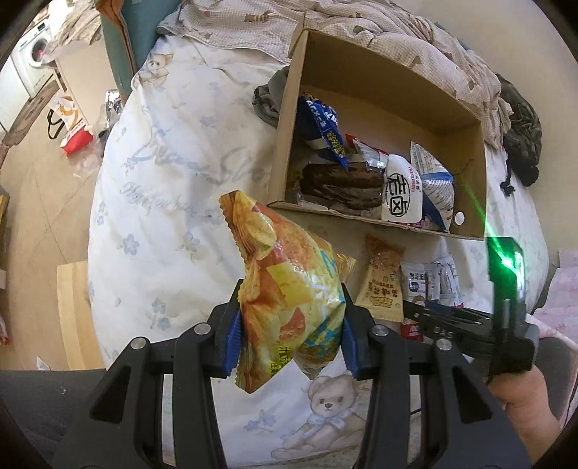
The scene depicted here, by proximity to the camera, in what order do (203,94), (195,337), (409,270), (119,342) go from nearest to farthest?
(195,337) < (119,342) < (409,270) < (203,94)

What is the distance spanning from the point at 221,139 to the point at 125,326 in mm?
255

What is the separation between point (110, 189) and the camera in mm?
213

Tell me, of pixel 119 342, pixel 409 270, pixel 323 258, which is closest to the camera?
pixel 323 258

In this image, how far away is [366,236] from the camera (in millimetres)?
266

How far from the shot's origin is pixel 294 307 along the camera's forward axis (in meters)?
0.080

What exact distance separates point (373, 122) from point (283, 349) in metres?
0.310

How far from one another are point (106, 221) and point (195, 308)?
15.5 centimetres

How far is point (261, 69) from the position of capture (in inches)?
13.57

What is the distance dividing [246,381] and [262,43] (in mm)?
565

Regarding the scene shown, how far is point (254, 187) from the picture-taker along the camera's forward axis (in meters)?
0.250

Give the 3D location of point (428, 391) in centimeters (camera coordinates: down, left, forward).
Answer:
(5.4, -4.7, 4.9)

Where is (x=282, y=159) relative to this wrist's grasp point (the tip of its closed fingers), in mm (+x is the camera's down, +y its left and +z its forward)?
(-90, 6, 35)

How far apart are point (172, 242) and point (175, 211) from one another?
0.112 feet

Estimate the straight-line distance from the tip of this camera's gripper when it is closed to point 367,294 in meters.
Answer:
0.127

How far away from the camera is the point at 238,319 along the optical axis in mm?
86

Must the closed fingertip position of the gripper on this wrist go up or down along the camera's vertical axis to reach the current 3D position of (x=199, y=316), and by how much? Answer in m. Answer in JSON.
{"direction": "down", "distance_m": 0.047}

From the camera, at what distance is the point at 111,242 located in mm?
192

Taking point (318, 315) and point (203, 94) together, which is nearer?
point (318, 315)

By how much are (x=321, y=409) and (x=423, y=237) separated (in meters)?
0.271

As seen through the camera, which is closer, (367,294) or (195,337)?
(195,337)

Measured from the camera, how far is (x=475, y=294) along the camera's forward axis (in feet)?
0.908

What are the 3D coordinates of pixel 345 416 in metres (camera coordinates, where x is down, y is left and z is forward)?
(0.209, -0.062, 0.179)

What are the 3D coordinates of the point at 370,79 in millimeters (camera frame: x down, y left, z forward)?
(-189, -100, 217)

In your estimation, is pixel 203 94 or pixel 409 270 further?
pixel 203 94

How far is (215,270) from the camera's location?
0.688 feet

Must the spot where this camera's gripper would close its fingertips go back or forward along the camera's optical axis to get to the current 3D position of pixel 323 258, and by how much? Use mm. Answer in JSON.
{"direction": "back", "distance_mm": 35}
